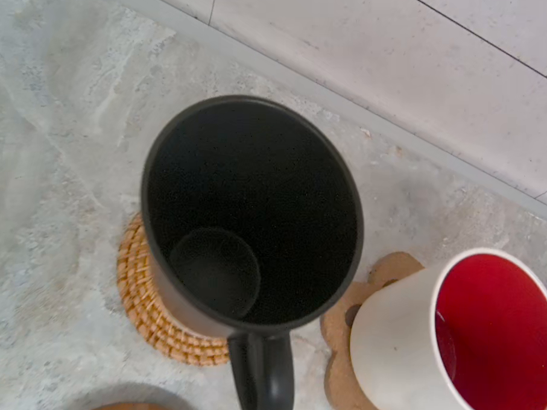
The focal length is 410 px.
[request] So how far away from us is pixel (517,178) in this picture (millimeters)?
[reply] 399mm or so.
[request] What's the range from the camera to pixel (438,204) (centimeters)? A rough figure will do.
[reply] Somewhere near 34cm.
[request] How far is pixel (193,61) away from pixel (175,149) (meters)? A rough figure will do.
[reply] Straight line: 0.16m.
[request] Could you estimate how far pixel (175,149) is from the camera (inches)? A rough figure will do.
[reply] Maybe 7in.
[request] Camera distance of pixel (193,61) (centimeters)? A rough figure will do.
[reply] Close to 31cm.
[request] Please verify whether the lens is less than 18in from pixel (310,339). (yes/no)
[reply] Yes.
